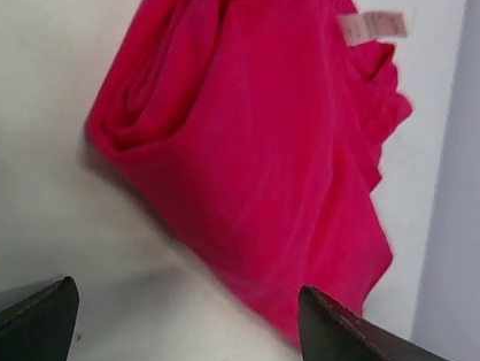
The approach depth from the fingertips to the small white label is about 19.0 cm.
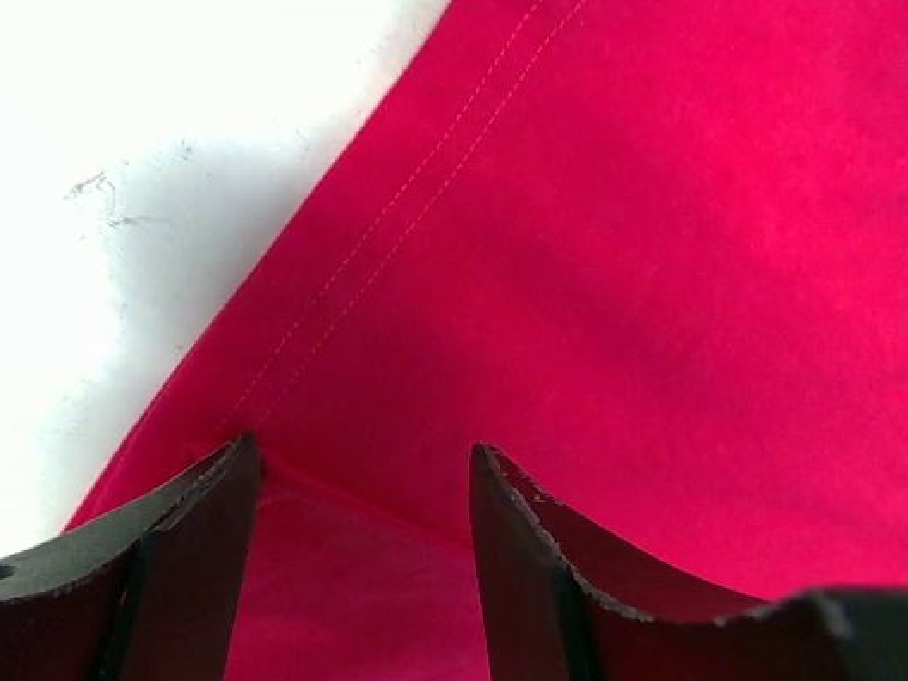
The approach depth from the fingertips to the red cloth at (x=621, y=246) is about 4.4 cm.
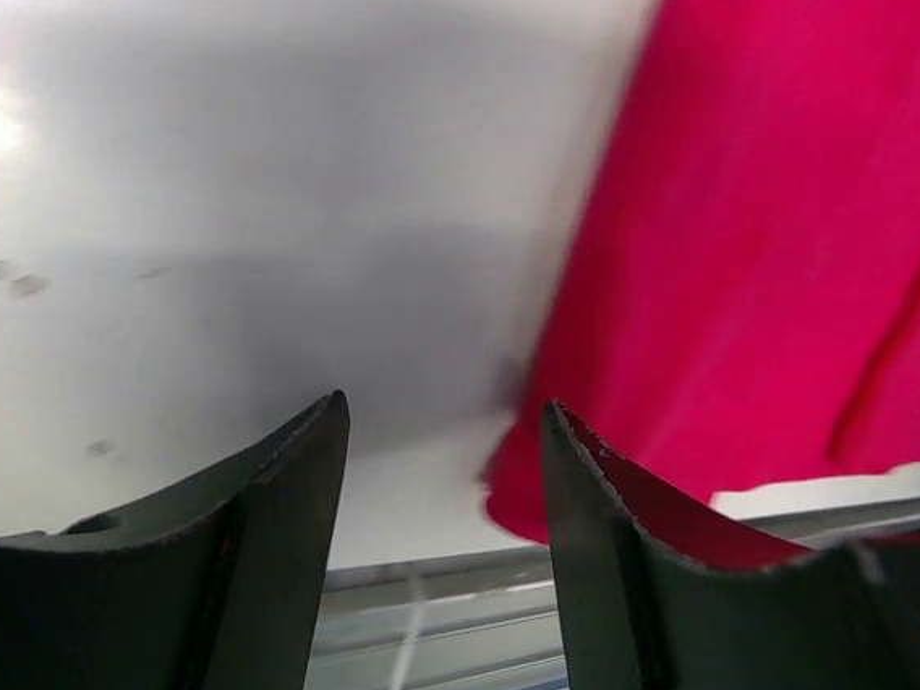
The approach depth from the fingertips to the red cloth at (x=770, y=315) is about 4.9 cm.
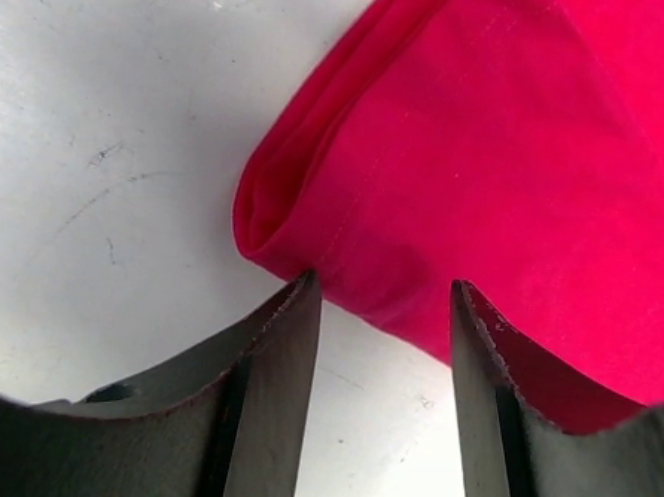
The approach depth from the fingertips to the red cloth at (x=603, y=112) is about 8.1 cm.
